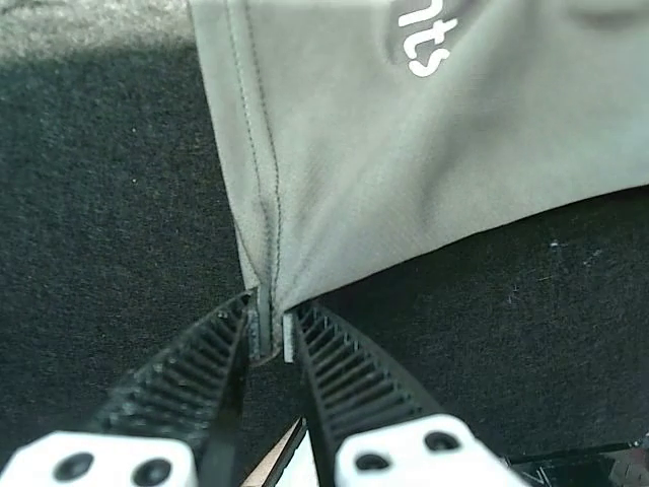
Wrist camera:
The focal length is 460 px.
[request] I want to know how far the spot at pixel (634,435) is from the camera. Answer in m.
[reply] Somewhere near 0.236 meters.
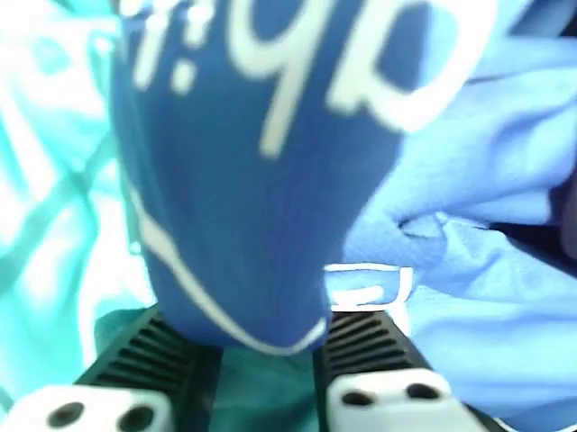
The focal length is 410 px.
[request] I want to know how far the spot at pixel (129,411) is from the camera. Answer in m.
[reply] Somewhere near 0.071 meters.
